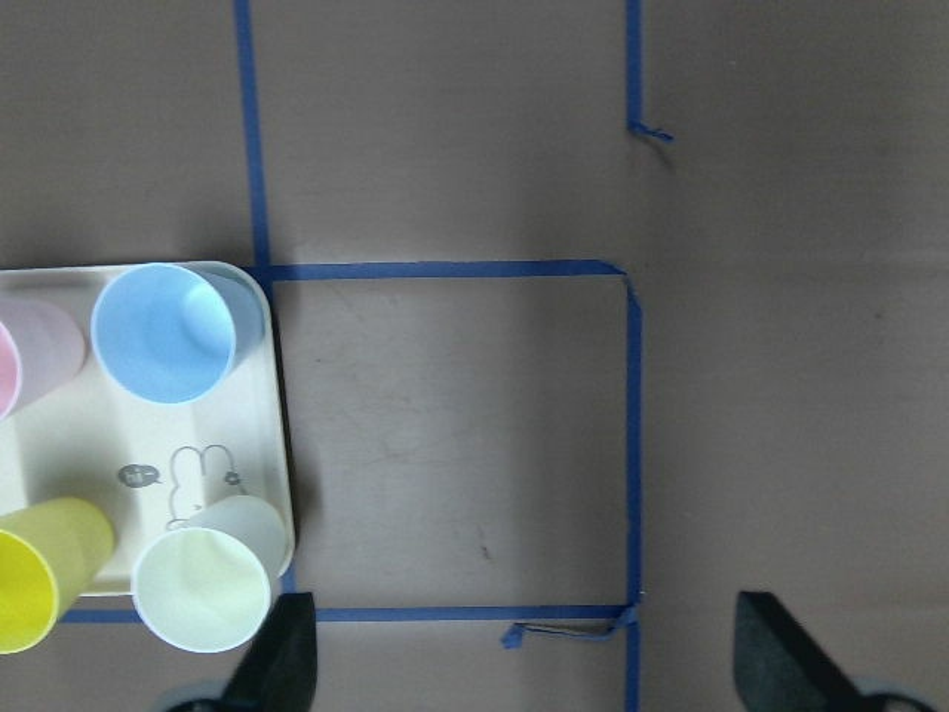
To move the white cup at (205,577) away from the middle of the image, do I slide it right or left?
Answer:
left
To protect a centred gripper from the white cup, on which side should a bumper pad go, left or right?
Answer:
left
